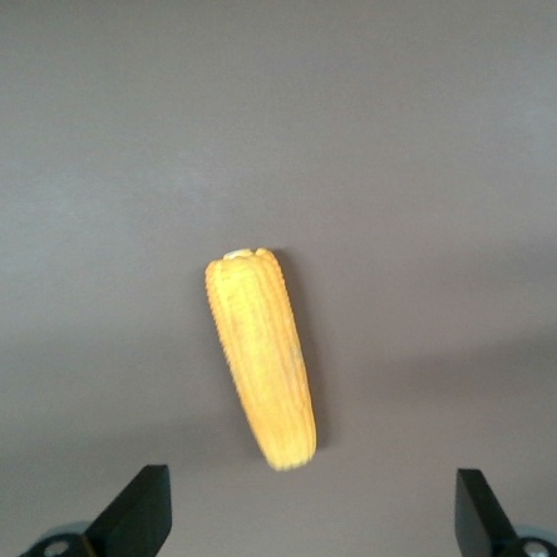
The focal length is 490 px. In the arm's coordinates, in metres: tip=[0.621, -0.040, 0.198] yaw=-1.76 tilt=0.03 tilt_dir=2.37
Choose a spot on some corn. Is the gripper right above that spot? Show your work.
Corn: pixel (261, 358)
Where the gripper would land: (336, 345)
Offset right in the picture ≈ -0.048 m
Offset up in the picture ≈ 0.002 m
Picture right, in the arm's axes = (cos(yaw), sin(yaw)) = (cos(-1.76), sin(-1.76)) = (-0.188, -0.982)
Picture up, in the arm's axes = (-sin(yaw), cos(yaw)) = (0.982, -0.188)
Move = offset right · picture right + offset up · picture up = -0.048 · (-0.188, -0.982) + 0.002 · (0.982, -0.188) = (0.011, 0.047) m
New position = tip + move = (0.621, -0.040) + (0.011, 0.047) = (0.632, 0.007) m
Distance to move = √(0.011² + 0.047²) = 0.048 m
Lined up (within 0.02 m)? 0.048 ≥ 0.02, so no
